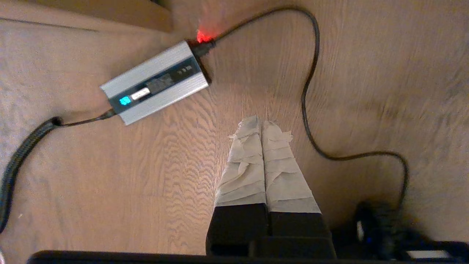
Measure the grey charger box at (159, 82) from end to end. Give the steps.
True size ≈ 22.1 cm
Endpoints: (113, 108), (197, 62)
Size in pixels = √((197 - 113)² + (108 - 62)²) = 96 px
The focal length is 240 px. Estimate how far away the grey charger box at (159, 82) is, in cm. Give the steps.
Depth = focal length · true size / size in pixels = 240 · 22.1 / 96 = 55.2 cm
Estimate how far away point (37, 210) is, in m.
0.70
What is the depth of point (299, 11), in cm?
51.5
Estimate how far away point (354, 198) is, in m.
0.67
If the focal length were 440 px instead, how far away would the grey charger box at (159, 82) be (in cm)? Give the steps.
Depth = focal length · true size / size in pixels = 440 · 22.1 / 96 = 101.3 cm
